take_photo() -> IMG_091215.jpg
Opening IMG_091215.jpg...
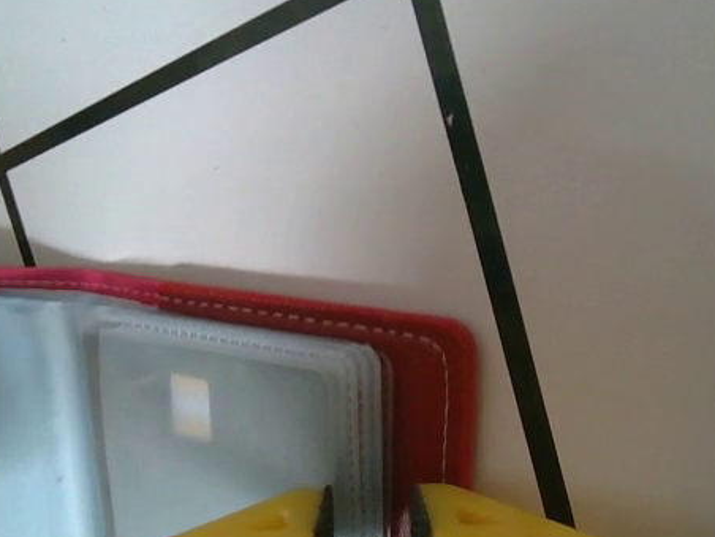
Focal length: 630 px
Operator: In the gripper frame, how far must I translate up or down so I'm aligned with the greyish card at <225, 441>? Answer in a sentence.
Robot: In the wrist camera image, the vertical offset of the greyish card at <225, 441> from the gripper's pointing line is 2mm up.
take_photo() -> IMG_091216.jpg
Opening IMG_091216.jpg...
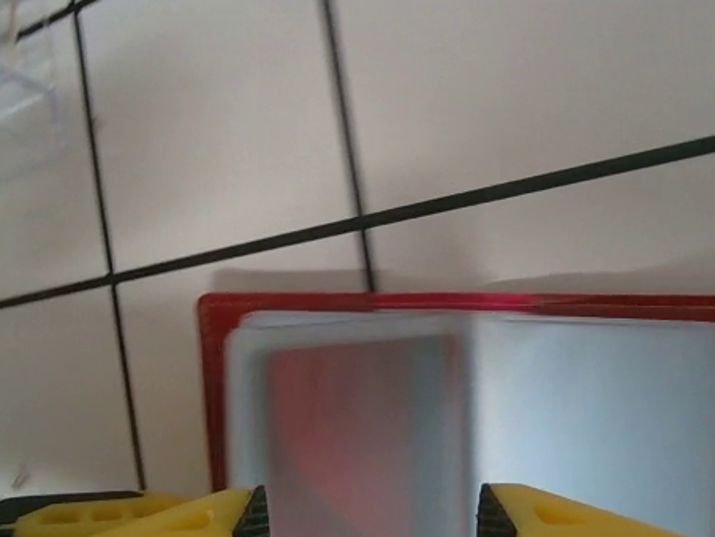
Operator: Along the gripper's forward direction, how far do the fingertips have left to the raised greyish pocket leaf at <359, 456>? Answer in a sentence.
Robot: Projected onto the approach axis, the distance from the fingertips to the raised greyish pocket leaf at <359, 456> comes to 70mm.
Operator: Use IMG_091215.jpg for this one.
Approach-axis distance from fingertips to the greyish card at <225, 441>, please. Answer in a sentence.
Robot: Looking down the gripper's axis, the fingertips are behind the greyish card at <225, 441> by 15mm.
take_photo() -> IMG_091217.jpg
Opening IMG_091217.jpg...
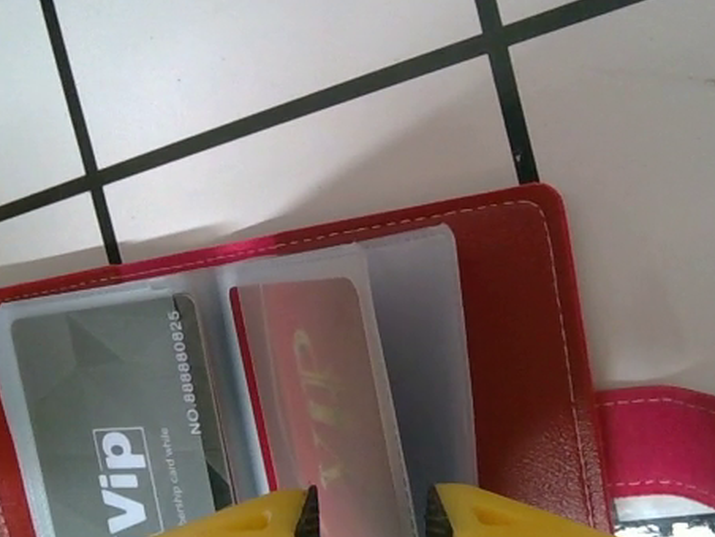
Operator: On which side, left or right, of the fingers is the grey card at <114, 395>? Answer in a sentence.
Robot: Measured against the claw, the grey card at <114, 395> lies left.
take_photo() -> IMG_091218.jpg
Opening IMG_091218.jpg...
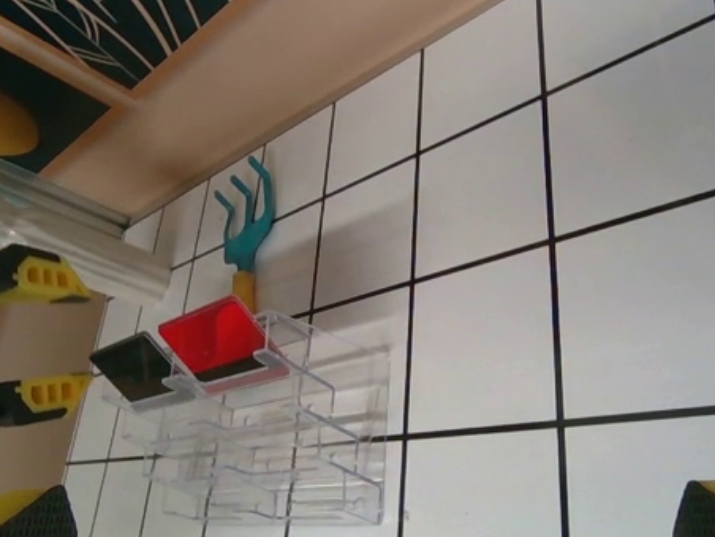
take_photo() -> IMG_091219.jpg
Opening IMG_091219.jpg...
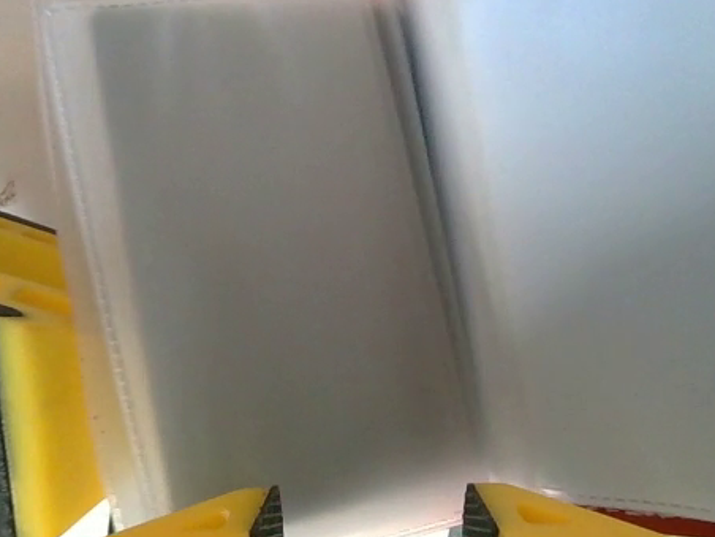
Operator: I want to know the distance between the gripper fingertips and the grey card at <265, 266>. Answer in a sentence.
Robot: Measured from the fingertips, the grey card at <265, 266> is 44mm away.
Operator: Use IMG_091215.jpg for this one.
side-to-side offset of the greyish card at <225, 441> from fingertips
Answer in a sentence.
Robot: The off-center distance of the greyish card at <225, 441> from the gripper centerline is 25mm left.
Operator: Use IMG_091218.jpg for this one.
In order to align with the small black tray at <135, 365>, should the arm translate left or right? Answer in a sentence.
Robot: Relative to my fingers, the small black tray at <135, 365> is on my left.
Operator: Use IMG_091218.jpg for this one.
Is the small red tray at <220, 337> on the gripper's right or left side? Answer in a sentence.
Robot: The side of the gripper that the small red tray at <220, 337> is on is the left.
